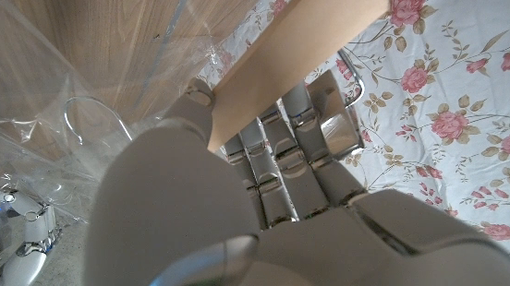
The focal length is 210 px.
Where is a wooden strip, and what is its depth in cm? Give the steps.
Pixel: (316, 25)
Opposite edges: (263, 32), (301, 78)
Apparent size = √((301 − 263)² + (78 − 32)²) = 60 px
Actual size ≈ 2.9 cm
Distance = focal length × actual size ÷ apparent size = 210 × 2.9 ÷ 60 = 10.2 cm
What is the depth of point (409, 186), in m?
0.585
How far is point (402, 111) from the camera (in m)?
0.492
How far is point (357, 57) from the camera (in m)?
0.495
